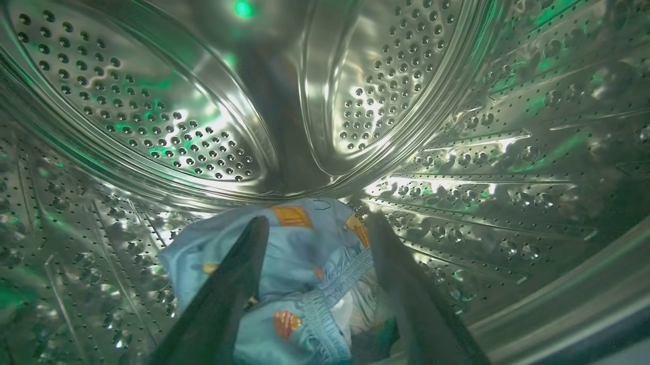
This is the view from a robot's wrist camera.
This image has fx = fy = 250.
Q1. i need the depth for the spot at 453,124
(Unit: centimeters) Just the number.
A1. 28.0

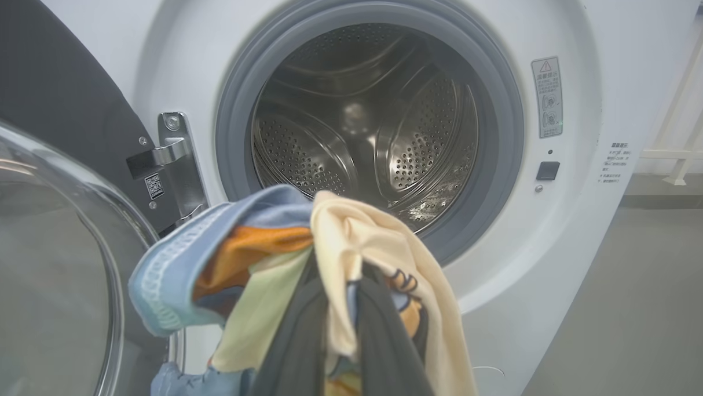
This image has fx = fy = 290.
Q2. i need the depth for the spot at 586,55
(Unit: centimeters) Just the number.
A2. 25.7

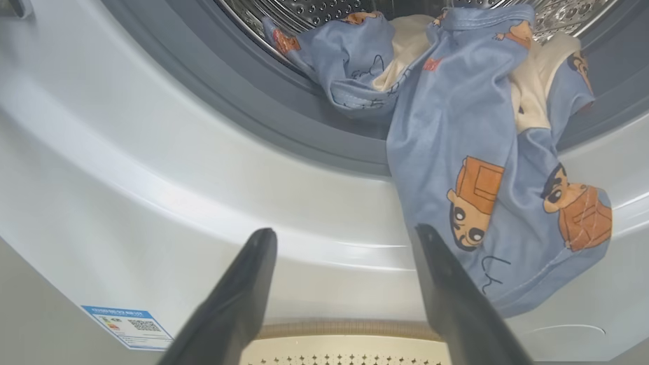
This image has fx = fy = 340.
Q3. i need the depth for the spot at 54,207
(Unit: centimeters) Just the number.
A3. 23.5

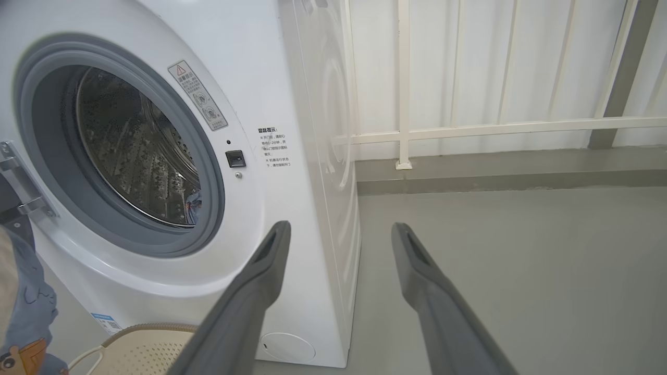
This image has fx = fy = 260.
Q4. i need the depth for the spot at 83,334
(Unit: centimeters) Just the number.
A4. 63.8

